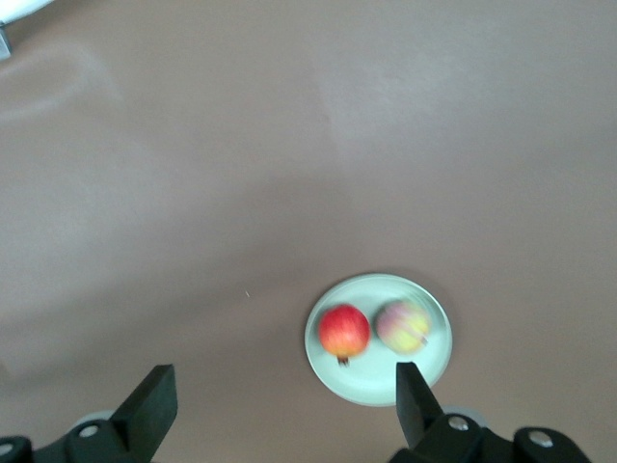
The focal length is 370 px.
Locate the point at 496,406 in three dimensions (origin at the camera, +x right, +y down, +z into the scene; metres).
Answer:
(0.315, 0.294, 0.625)

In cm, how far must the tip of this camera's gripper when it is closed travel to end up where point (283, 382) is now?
51.3

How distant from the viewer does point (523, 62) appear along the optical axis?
50.1 cm

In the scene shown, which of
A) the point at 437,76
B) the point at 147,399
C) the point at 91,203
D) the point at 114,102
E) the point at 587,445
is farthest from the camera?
the point at 587,445

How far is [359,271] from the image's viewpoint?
0.58 meters

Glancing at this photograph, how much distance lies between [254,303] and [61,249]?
32.8 centimetres

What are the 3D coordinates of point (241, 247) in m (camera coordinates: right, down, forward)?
(-0.109, 0.022, 0.586)

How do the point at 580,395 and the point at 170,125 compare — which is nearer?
the point at 170,125

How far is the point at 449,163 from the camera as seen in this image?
0.54 meters

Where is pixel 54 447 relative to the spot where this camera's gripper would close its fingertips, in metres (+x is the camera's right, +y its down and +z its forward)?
(-0.060, 0.000, -0.061)

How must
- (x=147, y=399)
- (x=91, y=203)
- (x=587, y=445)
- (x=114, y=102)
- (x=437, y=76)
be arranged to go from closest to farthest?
(x=147, y=399) → (x=437, y=76) → (x=114, y=102) → (x=91, y=203) → (x=587, y=445)

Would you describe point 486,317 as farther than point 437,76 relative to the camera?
Yes

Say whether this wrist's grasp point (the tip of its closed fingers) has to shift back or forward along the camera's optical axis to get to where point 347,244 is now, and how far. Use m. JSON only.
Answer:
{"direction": "forward", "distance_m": 0.411}

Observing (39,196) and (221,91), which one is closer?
(221,91)

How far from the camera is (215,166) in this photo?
55.9 centimetres

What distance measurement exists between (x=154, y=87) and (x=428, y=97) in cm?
39.2

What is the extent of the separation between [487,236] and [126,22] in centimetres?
60.6

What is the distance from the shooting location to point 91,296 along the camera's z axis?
2.037 feet

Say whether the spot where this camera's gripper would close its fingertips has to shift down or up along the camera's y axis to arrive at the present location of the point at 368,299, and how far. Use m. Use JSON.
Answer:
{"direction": "down", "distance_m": 0.045}

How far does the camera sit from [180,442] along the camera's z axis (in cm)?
67.8

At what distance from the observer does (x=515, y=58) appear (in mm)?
501

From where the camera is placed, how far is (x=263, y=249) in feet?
1.92

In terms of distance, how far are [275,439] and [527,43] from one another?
2.419 ft

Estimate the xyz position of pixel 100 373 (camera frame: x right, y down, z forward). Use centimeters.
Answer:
(-37.1, 24.9, 65.4)

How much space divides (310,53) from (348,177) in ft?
0.59

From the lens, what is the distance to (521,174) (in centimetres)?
53.5

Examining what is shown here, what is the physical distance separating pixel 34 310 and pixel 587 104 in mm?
918
